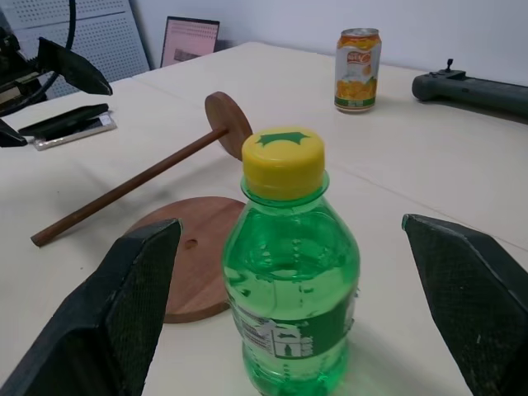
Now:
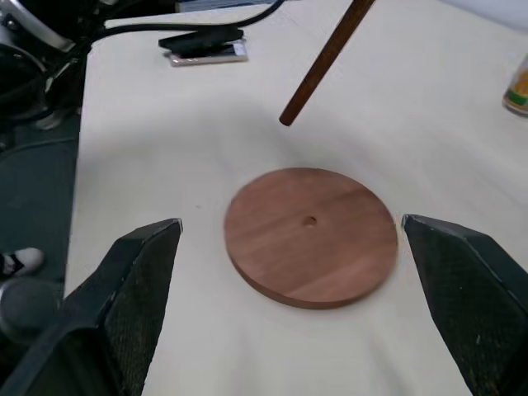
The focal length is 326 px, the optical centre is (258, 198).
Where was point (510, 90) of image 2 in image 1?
[336, 97]
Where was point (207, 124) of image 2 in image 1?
[82, 192]
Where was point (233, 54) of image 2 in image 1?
[100, 125]
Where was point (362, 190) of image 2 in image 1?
[233, 204]
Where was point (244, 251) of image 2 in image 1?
hidden
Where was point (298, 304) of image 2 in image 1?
[193, 318]
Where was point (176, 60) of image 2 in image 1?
[41, 144]
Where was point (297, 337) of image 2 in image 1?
[198, 348]
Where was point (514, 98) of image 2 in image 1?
[340, 102]
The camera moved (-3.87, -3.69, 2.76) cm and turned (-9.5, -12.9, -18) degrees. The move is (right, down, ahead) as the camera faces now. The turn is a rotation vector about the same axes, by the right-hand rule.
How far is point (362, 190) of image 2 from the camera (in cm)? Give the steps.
Match in image 1: (233, 204)
Lens distortion: small
Without the rotation = (233, 204) rotated by (9.5, 12.9, 18) degrees = (314, 154)
Parallax in x = 314 − 362 = -48 px
Pixels from centre = 314 − 258 = 56 px
Depth = (focal length × move right − pixels from centre × move ahead) ÷ parallax = (326 × (-3.87) − 56 × 2.76) ÷ (-48) = (-1261.62 − 154.56) ÷ (-48) = -1416.18 ÷ (-48) = 29.5 cm
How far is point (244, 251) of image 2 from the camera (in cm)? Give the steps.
Match in image 1: hidden, so can't triangulate
Estimated depth ≈ 24.8 cm
